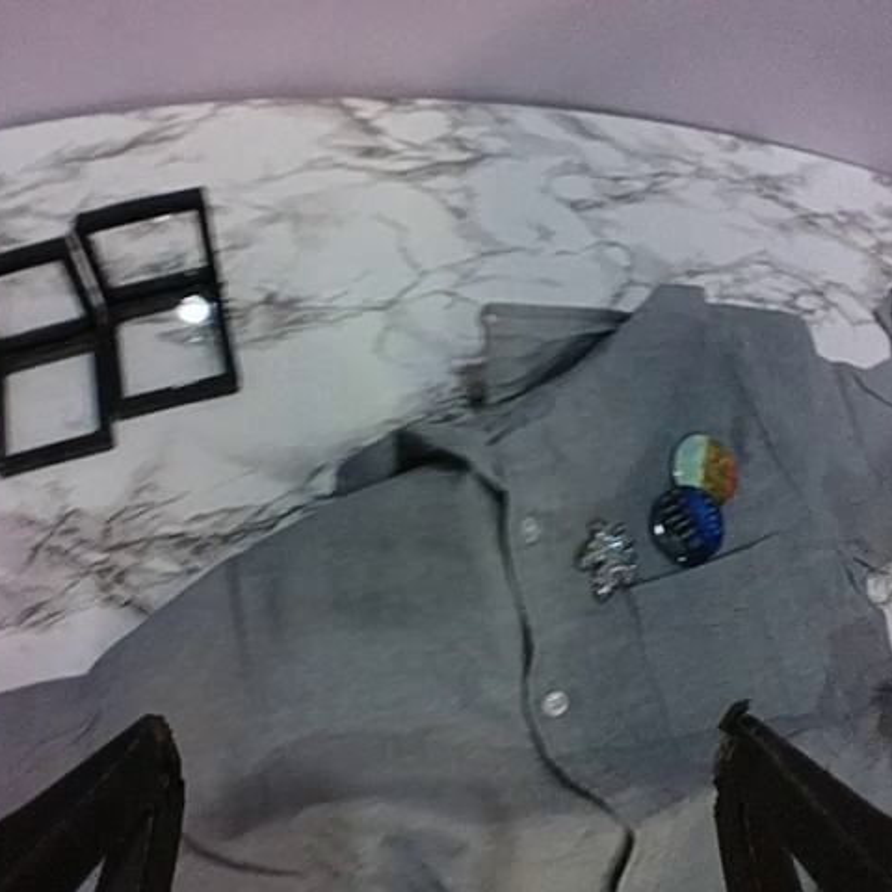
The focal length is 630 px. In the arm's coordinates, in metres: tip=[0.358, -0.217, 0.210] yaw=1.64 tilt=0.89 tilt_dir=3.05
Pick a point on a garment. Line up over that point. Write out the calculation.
Garment: at (400, 692)
Where the gripper would land: (366, 731)
Offset right in the image ≈ 0.015 m
Offset up in the image ≈ 0.018 m
Image right, in the arm's axes = (cos(yaw), sin(yaw)) = (cos(1.64), sin(1.64)) = (-0.069, 0.998)
Image up, in the arm's axes = (-sin(yaw), cos(yaw)) = (-0.998, -0.069)
Move = offset right × image right + offset up × image up = 0.015 × (-0.069, 0.998) + 0.018 × (-0.998, -0.069) = (-0.019, 0.014) m
Goal = tip + move = (0.358, -0.217) + (-0.019, 0.014) = (0.339, -0.203) m
Length of the move = √((-0.019)² + 0.014²) = 0.024 m
Lined up already (within 0.02 m)? 0.024 ≥ 0.02, so no
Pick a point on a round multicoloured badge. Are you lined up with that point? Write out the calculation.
Round multicoloured badge: at (701, 463)
Where the gripper would land: (366, 731)
Offset right in the image ≈ 0.183 m
Offset up in the image ≈ 0.140 m
Image right, in the arm's axes = (cos(yaw), sin(yaw)) = (cos(1.64), sin(1.64)) = (-0.069, 0.998)
Image up, in the arm's axes = (-sin(yaw), cos(yaw)) = (-0.998, -0.069)
Move = offset right × image right + offset up × image up = 0.183 × (-0.069, 0.998) + 0.140 × (-0.998, -0.069) = (-0.152, 0.173) m
Goal = tip + move = (0.358, -0.217) + (-0.152, 0.173) = (0.206, -0.044) m
Length of the move = √((-0.152)² + 0.173²) = 0.230 m
Lined up (within 0.02 m)? 0.230 ≥ 0.02, so no
